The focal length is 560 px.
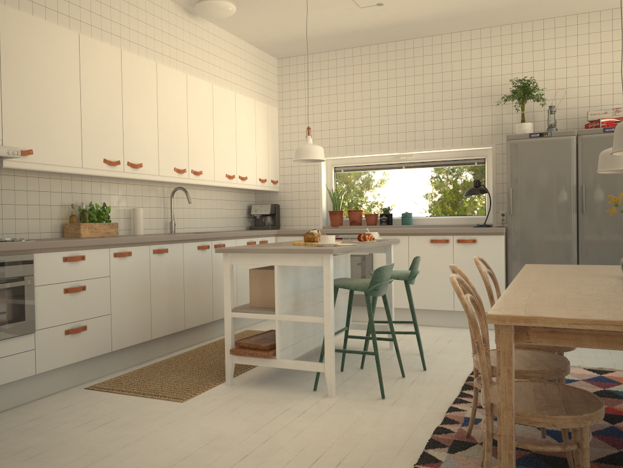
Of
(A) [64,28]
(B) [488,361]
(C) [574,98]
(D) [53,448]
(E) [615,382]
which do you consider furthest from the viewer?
(C) [574,98]

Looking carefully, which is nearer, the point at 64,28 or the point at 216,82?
the point at 64,28

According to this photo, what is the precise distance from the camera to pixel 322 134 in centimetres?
632

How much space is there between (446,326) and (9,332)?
12.1ft

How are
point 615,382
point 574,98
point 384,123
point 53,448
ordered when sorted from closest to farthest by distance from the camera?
1. point 53,448
2. point 615,382
3. point 574,98
4. point 384,123

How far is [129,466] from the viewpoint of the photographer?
2391 mm

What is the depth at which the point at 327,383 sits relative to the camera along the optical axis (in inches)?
129

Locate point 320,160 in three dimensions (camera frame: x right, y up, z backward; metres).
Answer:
(0.07, 0.52, -4.02)

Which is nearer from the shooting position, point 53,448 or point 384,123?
point 53,448

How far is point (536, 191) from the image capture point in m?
4.95

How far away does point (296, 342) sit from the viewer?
3646 mm

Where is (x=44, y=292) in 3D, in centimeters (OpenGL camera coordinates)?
(-156, -34, -330)

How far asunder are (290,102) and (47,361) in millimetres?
4089

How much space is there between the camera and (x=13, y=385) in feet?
10.4

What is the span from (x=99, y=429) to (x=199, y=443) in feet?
1.89

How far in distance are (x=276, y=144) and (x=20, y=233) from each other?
3263mm

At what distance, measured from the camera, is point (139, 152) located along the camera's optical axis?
4.38m

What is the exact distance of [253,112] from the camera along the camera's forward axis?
19.7 ft

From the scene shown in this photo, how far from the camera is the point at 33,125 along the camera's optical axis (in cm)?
350

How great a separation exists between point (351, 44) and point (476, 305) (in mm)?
4572

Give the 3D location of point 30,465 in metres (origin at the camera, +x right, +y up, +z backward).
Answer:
(-1.20, -0.99, -2.41)

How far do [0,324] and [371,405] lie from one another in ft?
6.74

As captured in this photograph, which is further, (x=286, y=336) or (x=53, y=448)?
(x=286, y=336)
